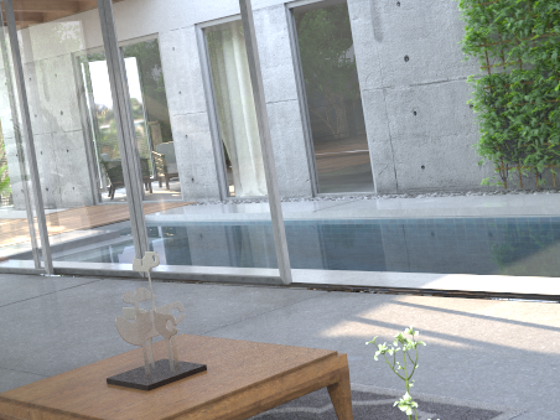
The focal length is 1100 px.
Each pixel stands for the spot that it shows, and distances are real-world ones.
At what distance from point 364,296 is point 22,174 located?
460cm

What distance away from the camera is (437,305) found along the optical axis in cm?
677

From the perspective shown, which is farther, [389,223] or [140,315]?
[389,223]

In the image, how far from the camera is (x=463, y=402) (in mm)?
4786

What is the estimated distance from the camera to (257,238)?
27.5ft

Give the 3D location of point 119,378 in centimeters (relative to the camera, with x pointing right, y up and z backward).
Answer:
(-66, -68, -457)

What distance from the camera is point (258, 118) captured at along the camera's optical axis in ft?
26.6

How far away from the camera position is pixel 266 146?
318 inches

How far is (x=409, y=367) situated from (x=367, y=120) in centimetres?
770

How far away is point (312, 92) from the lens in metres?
13.6

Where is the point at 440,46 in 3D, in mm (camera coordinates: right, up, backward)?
(1761, 1793, -11950)

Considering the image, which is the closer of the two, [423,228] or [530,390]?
[530,390]

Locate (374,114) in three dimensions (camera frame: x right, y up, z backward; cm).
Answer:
(111, 112, -1285)

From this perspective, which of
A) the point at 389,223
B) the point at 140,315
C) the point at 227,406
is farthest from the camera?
the point at 389,223

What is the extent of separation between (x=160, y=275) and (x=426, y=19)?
4571mm

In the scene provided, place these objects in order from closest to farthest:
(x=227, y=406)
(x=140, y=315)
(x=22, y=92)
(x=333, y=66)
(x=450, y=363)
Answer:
1. (x=227, y=406)
2. (x=140, y=315)
3. (x=450, y=363)
4. (x=22, y=92)
5. (x=333, y=66)

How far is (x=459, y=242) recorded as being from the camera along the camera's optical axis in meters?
9.34

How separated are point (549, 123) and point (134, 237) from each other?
4.30 meters

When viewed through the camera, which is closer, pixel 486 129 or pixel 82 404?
pixel 82 404

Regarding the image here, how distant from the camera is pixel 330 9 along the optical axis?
1316cm

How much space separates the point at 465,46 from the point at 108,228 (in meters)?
4.22

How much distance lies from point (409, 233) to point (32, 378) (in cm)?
467

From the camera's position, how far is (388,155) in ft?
42.0
